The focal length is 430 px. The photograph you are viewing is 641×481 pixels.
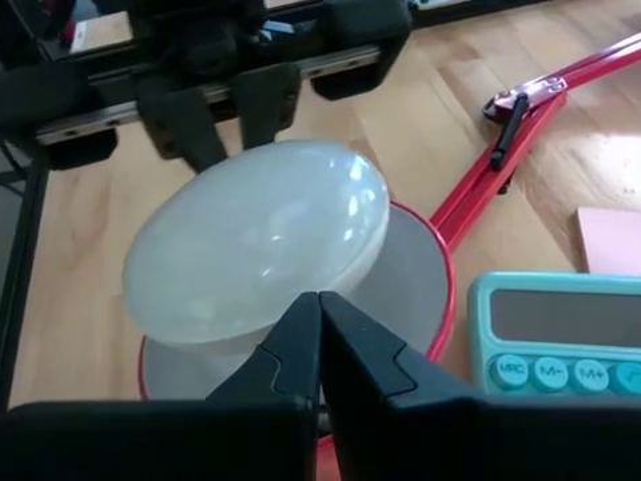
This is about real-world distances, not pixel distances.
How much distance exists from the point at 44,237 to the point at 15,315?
72 millimetres

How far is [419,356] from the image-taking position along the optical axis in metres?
0.074

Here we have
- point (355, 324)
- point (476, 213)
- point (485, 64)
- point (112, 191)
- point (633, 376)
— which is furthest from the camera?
point (485, 64)

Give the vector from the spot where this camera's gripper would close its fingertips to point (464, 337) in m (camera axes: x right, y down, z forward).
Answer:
(0.088, 0.044, 0.175)

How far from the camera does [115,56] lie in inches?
18.15

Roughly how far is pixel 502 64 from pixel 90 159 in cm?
39.1

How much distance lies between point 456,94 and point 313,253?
342 mm

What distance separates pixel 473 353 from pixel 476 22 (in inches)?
14.97

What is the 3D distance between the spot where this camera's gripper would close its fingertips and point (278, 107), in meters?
0.120

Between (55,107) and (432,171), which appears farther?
(432,171)

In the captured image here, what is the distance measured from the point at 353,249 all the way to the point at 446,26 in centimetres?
43.7

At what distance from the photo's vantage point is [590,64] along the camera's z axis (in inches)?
15.34

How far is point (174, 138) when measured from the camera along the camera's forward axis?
18.9 cm

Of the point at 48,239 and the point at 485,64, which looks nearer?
the point at 48,239

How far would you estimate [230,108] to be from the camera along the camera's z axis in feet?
0.667

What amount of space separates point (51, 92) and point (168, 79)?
0.049 meters

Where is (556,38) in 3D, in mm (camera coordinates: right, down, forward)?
(238, -205, 454)

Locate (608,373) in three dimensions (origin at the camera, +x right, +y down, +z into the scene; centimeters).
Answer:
(15.5, 7.2, 24.6)

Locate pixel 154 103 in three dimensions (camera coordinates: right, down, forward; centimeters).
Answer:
(-7.0, -5.8, 17.9)

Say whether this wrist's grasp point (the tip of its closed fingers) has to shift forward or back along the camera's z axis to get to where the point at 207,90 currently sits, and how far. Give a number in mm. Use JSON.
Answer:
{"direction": "forward", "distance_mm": 80}

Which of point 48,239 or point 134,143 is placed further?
point 134,143

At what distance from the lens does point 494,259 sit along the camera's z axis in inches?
12.35

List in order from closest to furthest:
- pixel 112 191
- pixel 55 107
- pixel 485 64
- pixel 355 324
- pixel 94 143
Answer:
pixel 355 324, pixel 55 107, pixel 94 143, pixel 112 191, pixel 485 64

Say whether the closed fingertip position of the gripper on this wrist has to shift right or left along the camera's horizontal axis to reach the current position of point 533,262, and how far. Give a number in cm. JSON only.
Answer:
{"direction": "right", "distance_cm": 14.4}

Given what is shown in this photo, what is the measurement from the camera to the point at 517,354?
257 mm

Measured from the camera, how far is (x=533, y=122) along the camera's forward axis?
0.369 m

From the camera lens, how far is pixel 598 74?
1.274ft
